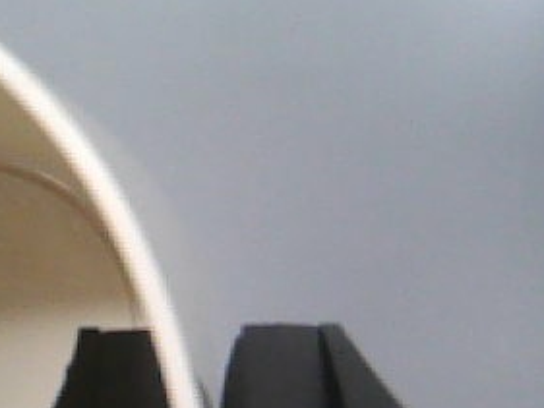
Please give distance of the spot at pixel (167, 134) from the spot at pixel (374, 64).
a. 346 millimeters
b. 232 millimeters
a.
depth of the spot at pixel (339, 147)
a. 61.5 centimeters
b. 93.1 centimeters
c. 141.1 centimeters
c.
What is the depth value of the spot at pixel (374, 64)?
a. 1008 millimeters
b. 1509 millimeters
b.
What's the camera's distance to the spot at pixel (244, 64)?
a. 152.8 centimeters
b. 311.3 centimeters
a.
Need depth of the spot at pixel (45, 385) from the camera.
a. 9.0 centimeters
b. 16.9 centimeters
b.
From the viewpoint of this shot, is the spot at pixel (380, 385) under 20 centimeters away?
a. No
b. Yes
b.
